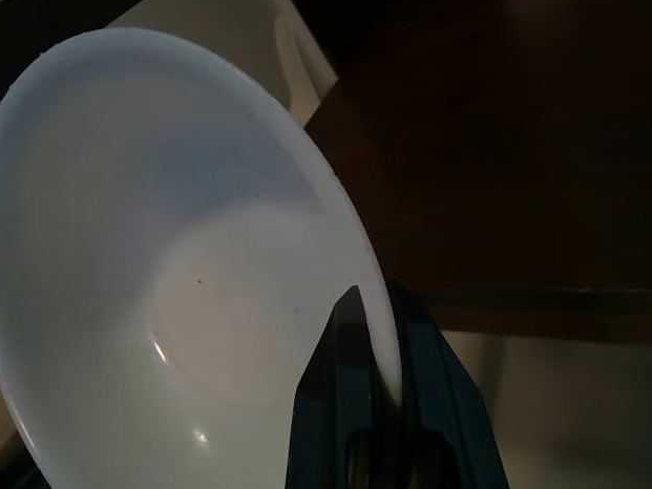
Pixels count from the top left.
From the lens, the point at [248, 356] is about thirteen centimetres away.
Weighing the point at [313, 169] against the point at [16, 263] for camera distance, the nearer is the point at [313, 169].
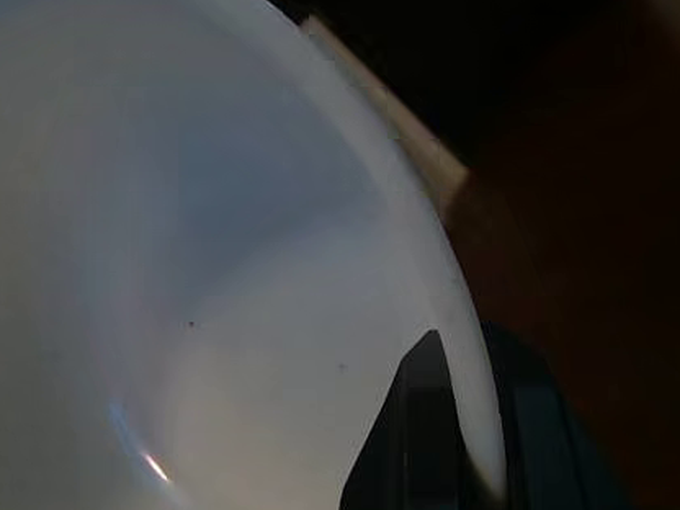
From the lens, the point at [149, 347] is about fifteen centimetres away.
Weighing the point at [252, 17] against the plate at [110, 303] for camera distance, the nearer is the point at [252, 17].
